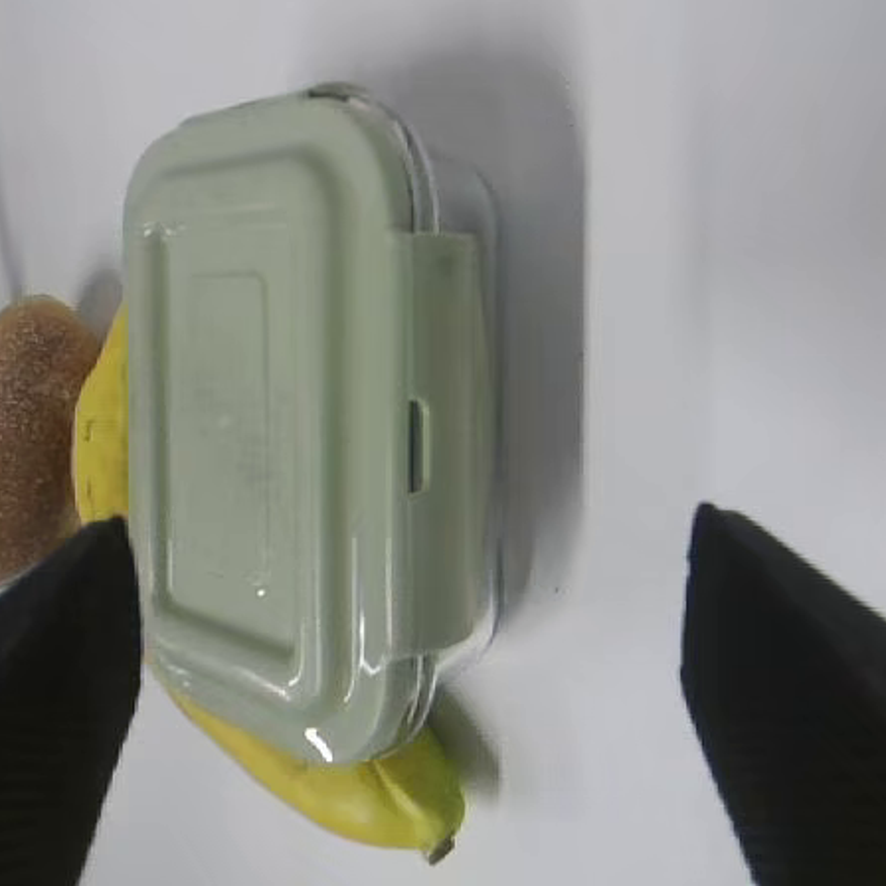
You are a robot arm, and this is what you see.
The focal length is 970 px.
Q: Distance from the end of the fingers to the banana located at x=402, y=801, please. Answer in inches.
A: 5.6 inches.
